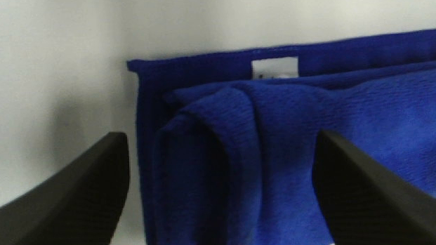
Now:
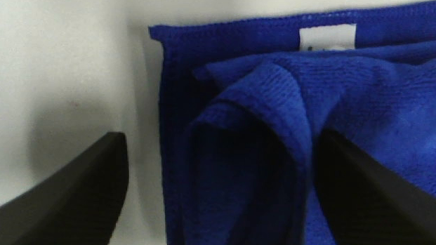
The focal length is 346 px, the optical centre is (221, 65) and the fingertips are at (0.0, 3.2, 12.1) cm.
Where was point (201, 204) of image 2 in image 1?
[169, 206]
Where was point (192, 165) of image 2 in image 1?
[162, 173]
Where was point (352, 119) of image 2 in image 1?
[292, 133]
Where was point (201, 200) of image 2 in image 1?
[171, 200]
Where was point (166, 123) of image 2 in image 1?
[142, 140]
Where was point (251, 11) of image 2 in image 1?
[213, 47]
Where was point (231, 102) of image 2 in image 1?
[192, 118]
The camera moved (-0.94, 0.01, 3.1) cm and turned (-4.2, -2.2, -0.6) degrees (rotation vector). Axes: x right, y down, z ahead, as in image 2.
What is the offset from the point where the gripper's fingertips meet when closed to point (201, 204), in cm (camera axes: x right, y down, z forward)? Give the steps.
In image 1: (169, 206)
Lens distortion: small
Without the rotation = (169, 206) rotated by (4.2, 2.2, 0.6) degrees = (182, 176)
Parallax in y = 176 - 204 = -28 px
Pixels from centre = 176 - 65 = 111 px
Depth = (focal length * move down - pixels from centre * move ahead) / parallax = (346 * 0.01 - 111 * 3.1) / (-28) = (3.46 - 344.1) / (-28) = -340.64 / (-28) = 12.2 cm
Right of the camera = (x - centre x) * depth / focal length = (201 - 221) * 12.2 / 346 = -0.7 cm
Down from the camera = (y - centre y) * depth / focal length = (204 - 65) * 12.2 / 346 = 4.9 cm
From the fingertips = (right, down, depth) - fingertips = (-0.7, 4.9, 12.2) - (0.0, 3.2, 12.1) = (-0.7, 1.7, 0.1) cm
Between the fingers? maybe
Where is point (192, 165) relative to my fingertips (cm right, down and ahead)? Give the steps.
In image 1: (162, 173)
Lens distortion: small
Without the rotation = (162, 173) rotated by (4.2, 2.2, 0.6) degrees = (176, 145)
Parallax in y = 145 - 165 = -20 px
Pixels from centre = 145 - 65 = 80 px
Depth = (focal length * move down - pixels from centre * move ahead) / parallax = (346 * 0.01 - 80 * 3.1) / (-20) = (3.46 - 248) / (-20) = -244.54 / (-20) = 12.2 cm
Right of the camera = (x - centre x) * depth / focal length = (192 - 221) * 12.2 / 346 = -1.0 cm
Down from the camera = (y - centre y) * depth / focal length = (165 - 65) * 12.2 / 346 = 3.5 cm
From the fingertips = (right, down, depth) - fingertips = (-1.0, 3.5, 12.2) - (0.0, 3.2, 12.1) = (-1.0, 0.3, 0.1) cm
Between the fingers? yes
